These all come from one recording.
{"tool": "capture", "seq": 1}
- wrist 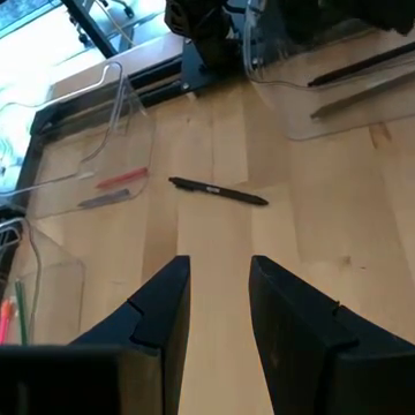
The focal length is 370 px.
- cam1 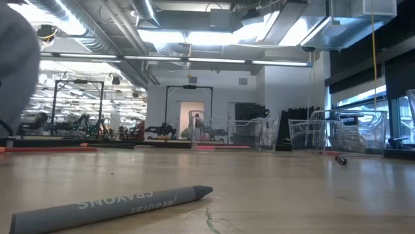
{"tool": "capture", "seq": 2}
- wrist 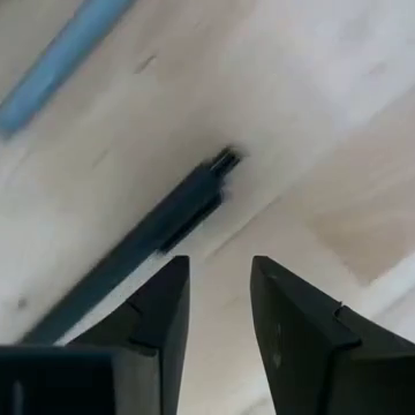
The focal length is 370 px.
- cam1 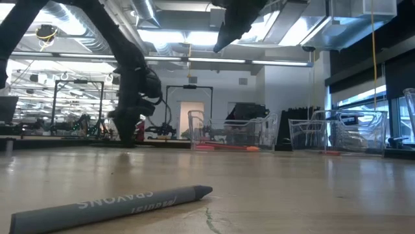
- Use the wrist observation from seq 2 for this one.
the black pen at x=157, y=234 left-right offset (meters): left: 0.02
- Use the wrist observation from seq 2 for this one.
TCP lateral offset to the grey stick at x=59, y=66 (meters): left: 0.04
